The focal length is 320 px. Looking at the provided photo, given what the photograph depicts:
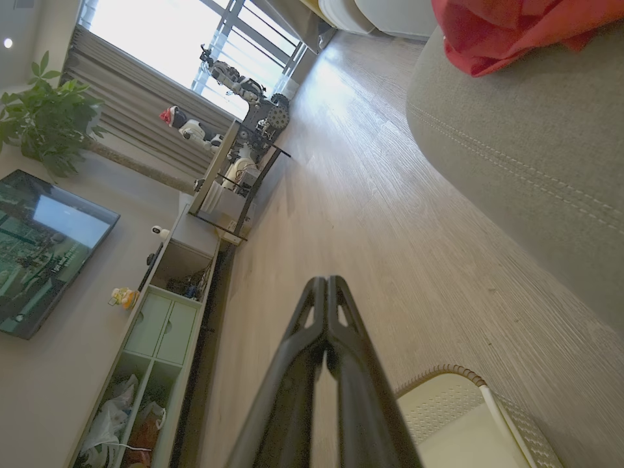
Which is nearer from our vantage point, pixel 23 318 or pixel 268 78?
pixel 23 318

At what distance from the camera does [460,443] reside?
0.436 metres

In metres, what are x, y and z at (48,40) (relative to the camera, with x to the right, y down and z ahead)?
(-2.670, -1.960, 3.225)

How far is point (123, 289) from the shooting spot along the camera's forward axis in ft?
6.649

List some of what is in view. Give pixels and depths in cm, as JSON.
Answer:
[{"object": "potted plant", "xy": [49, 114], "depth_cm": 281.3}, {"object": "wall screen", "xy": [6, 253], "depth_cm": 198.2}, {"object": "low cabinet", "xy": [169, 324], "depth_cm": 177.6}, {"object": "basket", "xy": [461, 403], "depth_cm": 40.6}]

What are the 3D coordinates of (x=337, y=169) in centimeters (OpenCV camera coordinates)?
(11.3, -29.1, 145.4)

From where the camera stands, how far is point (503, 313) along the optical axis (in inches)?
20.69

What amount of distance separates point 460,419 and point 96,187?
323.6 centimetres

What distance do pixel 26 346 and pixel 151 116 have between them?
254.3 centimetres

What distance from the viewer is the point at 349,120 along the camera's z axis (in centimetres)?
159.0

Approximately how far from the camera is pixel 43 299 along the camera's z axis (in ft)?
6.174

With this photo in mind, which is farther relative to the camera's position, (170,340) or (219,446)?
(170,340)

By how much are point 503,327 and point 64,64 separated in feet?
14.521

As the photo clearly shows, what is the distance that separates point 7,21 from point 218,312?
328.2cm

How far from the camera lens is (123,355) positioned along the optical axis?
157.5 cm

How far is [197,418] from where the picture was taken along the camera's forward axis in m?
1.668

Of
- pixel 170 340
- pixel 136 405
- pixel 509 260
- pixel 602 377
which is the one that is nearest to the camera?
pixel 602 377

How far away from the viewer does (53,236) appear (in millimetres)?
2222
